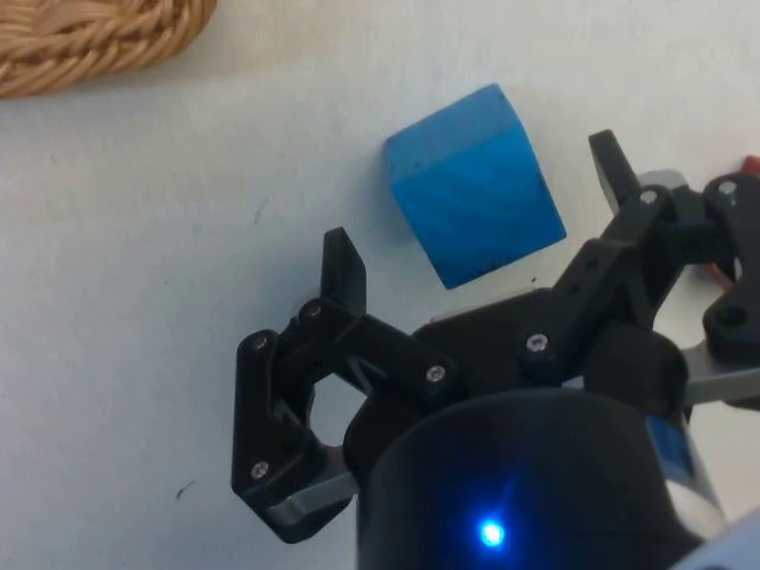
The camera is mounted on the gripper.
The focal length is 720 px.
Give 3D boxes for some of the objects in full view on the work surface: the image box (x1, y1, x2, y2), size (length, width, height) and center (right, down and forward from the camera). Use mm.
blue cube: [385, 84, 566, 289], [48, 47, 53], [34, -39, 273] mm

